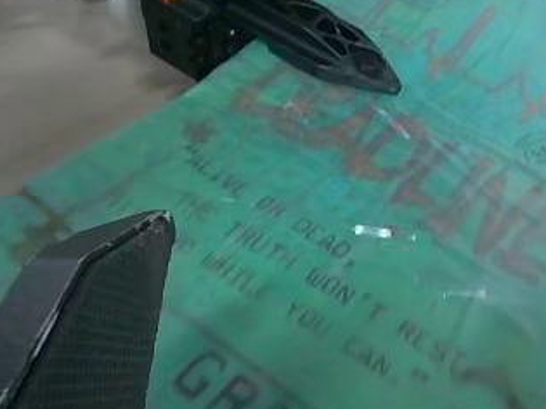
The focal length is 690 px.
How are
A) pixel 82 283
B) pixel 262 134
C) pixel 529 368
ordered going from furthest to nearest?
pixel 262 134 → pixel 529 368 → pixel 82 283

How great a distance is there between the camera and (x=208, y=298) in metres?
0.18

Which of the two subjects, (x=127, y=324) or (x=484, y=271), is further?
(x=484, y=271)

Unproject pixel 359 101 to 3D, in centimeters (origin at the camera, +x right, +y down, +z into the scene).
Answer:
(3.1, -3.7, 23.9)

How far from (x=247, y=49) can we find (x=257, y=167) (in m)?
0.06

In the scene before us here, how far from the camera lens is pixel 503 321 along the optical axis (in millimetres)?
182

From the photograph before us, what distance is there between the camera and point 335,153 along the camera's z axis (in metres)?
0.22

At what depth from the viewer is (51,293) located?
7.3 centimetres

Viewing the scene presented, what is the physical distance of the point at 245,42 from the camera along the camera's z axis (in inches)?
10.47

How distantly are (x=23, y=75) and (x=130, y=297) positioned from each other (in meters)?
0.27

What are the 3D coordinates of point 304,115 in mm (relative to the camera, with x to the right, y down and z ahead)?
(11, -31, 233)

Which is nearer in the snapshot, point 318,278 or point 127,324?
point 127,324

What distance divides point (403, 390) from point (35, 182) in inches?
4.83

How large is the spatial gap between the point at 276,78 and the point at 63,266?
17.6 centimetres

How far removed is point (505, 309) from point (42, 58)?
10.02 inches

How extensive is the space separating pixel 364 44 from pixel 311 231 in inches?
3.29

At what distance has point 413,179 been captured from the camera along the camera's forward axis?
216mm

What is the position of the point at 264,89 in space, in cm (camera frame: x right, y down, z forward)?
(-0.3, -4.1, 24.1)

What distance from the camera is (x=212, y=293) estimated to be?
185mm

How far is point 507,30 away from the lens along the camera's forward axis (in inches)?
10.60

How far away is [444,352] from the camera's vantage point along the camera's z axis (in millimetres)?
175

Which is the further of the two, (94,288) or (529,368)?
(529,368)

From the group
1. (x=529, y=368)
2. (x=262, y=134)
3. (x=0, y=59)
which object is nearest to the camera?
(x=529, y=368)
